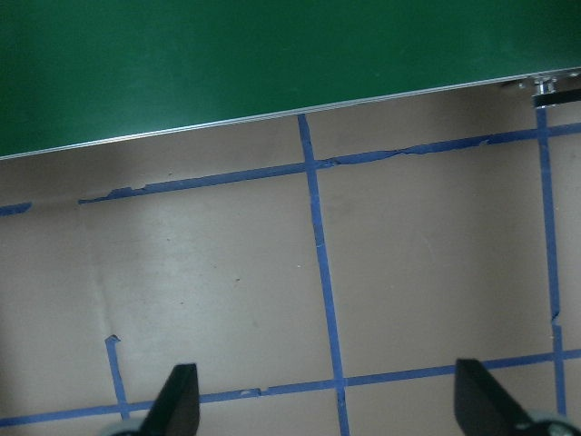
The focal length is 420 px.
From where this photo was taken, how far away is the surface at <89, 175>?
A) 0.697 metres
B) 0.179 metres
C) 0.443 metres
D) 0.282 metres
Answer: C)
Compute the depth of the surface at <105, 106> in camera coordinates.
A) 0.072 metres
B) 0.362 metres
C) 0.212 metres
D) 0.124 metres
Answer: B)
If I'm looking through this camera, how far away is the surface at <30, 332>?
A) 0.256 metres
B) 0.140 metres
C) 0.467 metres
D) 0.077 metres
Answer: C)
How far back from the lens is the surface at <264, 311>?
A) 1.470 metres
B) 0.819 metres
C) 2.637 metres
D) 0.456 metres
Answer: D)
depth of the surface at <27, 416>
A) 0.934 metres
B) 0.481 metres
C) 3.525 metres
D) 1.814 metres
Answer: B)
Camera distance of the surface at <426, 150>?
A) 0.745 metres
B) 1.290 metres
C) 2.233 metres
D) 0.430 metres
Answer: D)
How long would a straight line from the surface at <105, 106> to the surface at <89, 175> be?
A) 0.020 metres
B) 0.110 metres
C) 0.035 metres
D) 0.062 metres
Answer: B)
